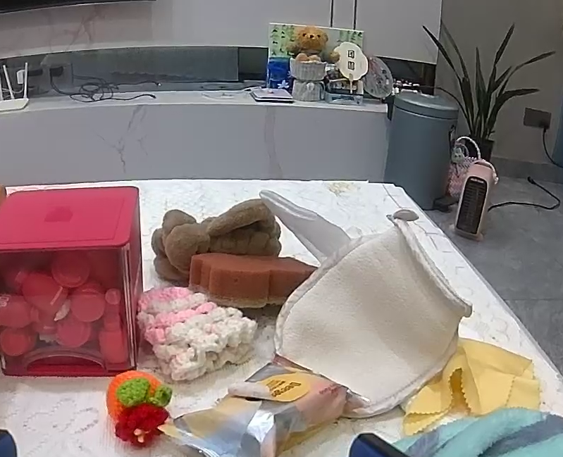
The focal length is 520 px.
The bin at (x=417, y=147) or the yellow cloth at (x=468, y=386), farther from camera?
bin

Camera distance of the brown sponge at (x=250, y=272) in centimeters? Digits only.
45.4

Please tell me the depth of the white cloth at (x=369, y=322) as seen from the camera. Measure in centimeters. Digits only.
41.8

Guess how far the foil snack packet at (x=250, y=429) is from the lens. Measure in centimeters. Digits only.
30.4

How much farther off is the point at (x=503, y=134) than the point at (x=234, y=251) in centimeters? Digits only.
190.6

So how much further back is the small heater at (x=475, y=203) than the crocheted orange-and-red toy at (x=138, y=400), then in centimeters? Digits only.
133.8

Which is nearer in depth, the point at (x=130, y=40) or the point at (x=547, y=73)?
point at (x=130, y=40)

